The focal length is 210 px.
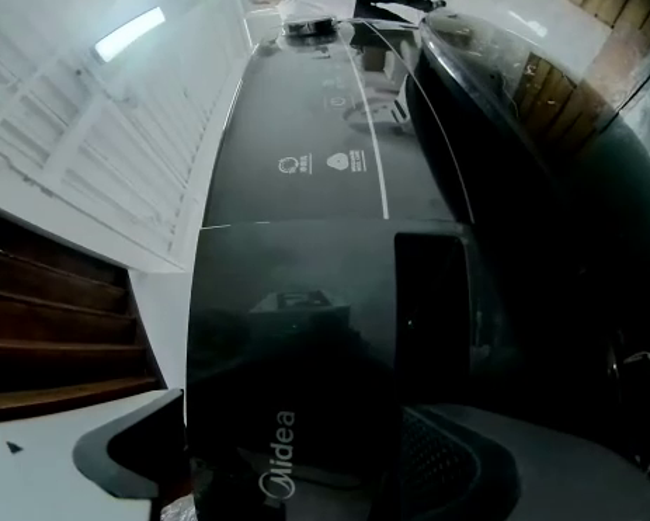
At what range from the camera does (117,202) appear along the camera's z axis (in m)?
1.41

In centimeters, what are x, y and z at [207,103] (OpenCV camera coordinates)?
(-183.5, -277.2, 294.1)

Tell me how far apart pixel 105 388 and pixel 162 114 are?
9.533ft

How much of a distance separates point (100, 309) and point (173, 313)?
590mm

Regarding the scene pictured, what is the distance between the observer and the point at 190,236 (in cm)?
239.5

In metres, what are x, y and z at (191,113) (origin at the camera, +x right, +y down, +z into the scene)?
(-1.832, -2.286, 2.528)

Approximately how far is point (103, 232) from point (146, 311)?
0.73m

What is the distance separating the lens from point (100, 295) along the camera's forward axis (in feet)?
3.41

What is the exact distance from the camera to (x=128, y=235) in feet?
4.44

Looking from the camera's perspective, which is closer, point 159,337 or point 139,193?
point 159,337

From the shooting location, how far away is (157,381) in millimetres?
1101

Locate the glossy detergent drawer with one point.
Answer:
[295, 364]

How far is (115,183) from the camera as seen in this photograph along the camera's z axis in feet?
4.52

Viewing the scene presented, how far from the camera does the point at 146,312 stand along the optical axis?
4.417 feet

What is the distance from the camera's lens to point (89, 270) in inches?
41.42

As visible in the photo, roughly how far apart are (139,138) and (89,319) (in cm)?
191.9
